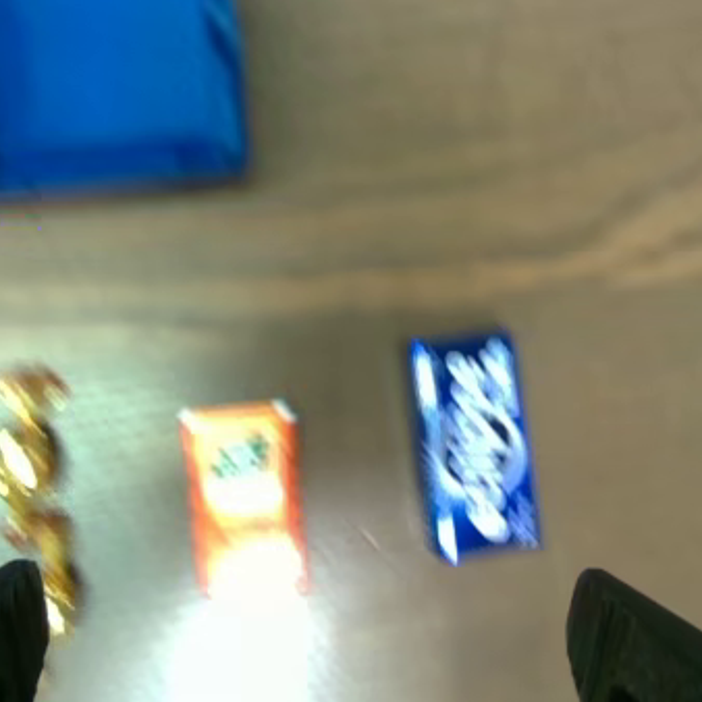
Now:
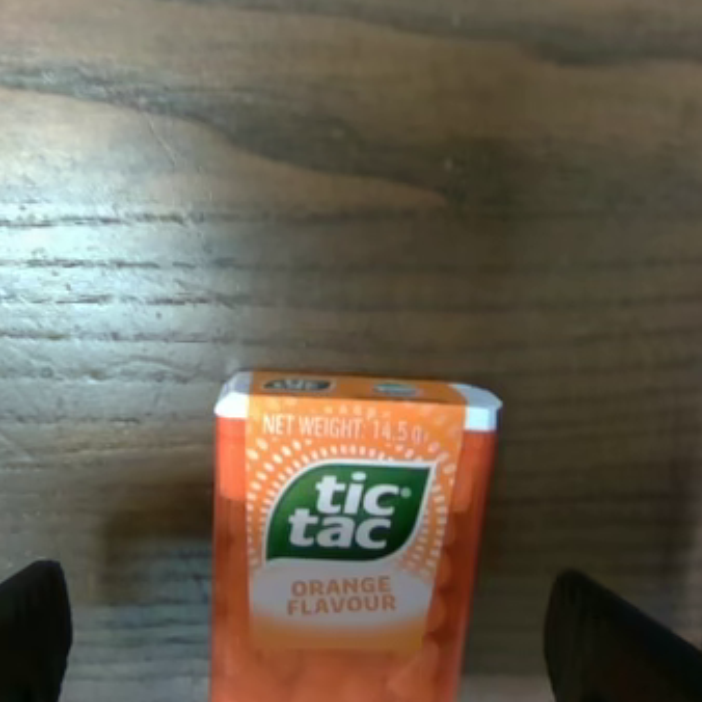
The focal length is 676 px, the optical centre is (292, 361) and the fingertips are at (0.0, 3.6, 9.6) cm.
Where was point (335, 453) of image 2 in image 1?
[232, 435]
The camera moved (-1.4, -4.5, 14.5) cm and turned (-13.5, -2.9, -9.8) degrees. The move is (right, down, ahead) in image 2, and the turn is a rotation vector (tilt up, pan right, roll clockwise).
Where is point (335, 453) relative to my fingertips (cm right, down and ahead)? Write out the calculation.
In image 1: (232, 435)
Lens distortion: small
With the camera's turn undone = (232, 435) rotated by (13.5, 2.9, 9.8) degrees = (268, 267)
Shift in y = 267 - 453 = -186 px
Pixels from centre = 267 - 361 = -94 px
Depth = (focal length * move down - pixels from centre * move ahead) / shift = (676 * (-4.5) - (-94) * 14.5) / (-186) = (-3042 - (-1363)) / (-186) = -1679 / (-186) = 9.0 cm
Right of the camera = (x - centre x) * depth / focal length = (335 - 292) * 9.0 / 676 = 0.6 cm
Down from the camera = (y - centre y) * depth / focal length = (453 - 361) * 9.0 / 676 = 1.2 cm
From the fingertips = (right, down, depth) - fingertips = (0.6, 1.2, 9.0) - (0.0, 3.6, 9.6) = (0.6, -2.4, -0.6) cm
Between the fingers? no
